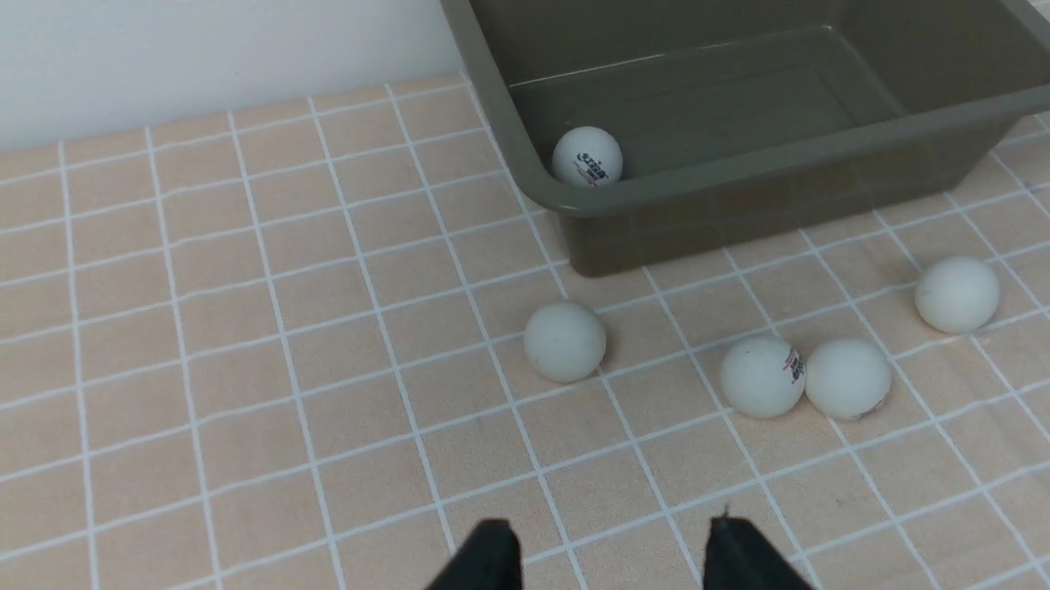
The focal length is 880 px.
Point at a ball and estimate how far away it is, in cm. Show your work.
Pixel: (763, 364)
Endpoints: (720, 377), (805, 377)
Size in pixels = 805 - 720 = 85 px
True size ≈ 3.9 cm
Distance from the camera = focal length × true size / size in pixels = 880 × 3.9 / 85 = 40.4 cm
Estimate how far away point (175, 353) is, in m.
0.437
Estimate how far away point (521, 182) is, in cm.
39.4
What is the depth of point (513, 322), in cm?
45.8
